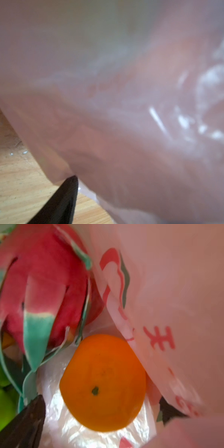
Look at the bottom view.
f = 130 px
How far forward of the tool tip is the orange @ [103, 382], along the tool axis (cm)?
Looks like 1.2 cm.
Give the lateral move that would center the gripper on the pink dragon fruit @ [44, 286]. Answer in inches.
I'd say 1.5 in left.
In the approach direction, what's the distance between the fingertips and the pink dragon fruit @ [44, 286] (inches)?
Around 1.2 in forward.
